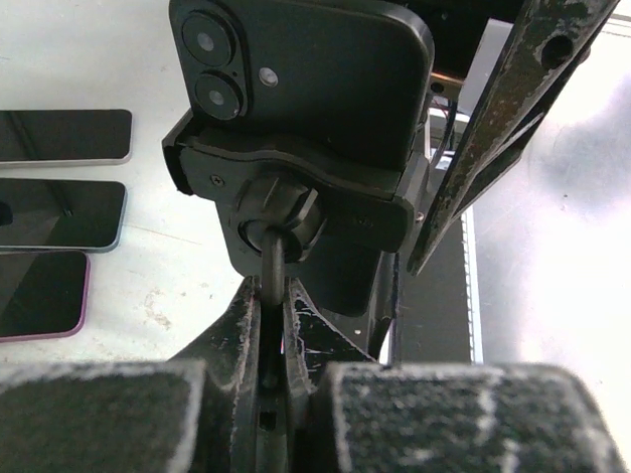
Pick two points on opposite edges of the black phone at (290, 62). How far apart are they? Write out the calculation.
Physical span ≈ 6.7 cm
Edge pixels: (174, 34), (423, 95)
Span in the image = √((423 − 174)² + (95 − 34)²) = 256 px
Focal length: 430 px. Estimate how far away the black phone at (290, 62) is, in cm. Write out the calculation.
Depth = focal length × physical span ÷ span in the image = 430 × 6.7 ÷ 256 = 11.3 cm
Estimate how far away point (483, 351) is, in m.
0.331
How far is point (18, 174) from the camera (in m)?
0.390
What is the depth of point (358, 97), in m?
0.108
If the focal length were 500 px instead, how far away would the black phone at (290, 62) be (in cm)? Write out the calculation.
Depth = focal length × physical span ÷ span in the image = 500 × 6.7 ÷ 256 = 13.1 cm
